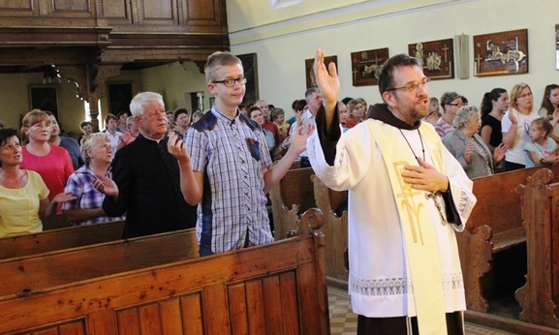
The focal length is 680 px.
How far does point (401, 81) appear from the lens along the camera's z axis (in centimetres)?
276

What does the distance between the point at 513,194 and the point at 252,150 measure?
11.0ft

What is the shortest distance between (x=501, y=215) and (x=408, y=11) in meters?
5.95

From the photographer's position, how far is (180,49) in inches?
545

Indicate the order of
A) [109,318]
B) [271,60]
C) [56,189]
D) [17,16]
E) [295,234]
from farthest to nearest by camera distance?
[271,60], [17,16], [56,189], [295,234], [109,318]

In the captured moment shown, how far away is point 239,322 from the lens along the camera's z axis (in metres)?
2.99

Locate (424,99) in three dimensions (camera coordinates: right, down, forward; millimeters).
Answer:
(602, -283, 2793)

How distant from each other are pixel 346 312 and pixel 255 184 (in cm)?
259

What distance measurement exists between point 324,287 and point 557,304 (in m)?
2.18

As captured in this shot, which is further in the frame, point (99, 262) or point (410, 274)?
point (99, 262)

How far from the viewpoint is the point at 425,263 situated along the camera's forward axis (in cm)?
273

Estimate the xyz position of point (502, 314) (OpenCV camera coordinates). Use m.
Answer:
(1.66, 1.09, 5.02)

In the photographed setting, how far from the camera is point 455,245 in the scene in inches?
115

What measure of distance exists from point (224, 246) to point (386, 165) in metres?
0.80

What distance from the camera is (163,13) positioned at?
13.6 meters

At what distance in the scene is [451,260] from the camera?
285 cm

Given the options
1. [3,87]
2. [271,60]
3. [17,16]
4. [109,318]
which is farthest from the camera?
[3,87]

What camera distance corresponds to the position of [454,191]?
278 cm

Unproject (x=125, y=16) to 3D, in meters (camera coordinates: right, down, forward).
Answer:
(-2.99, -2.92, 13.12)

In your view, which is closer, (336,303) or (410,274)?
(410,274)

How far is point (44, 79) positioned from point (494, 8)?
12088mm

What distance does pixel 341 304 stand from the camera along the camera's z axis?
5.50m

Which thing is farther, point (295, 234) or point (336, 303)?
point (336, 303)
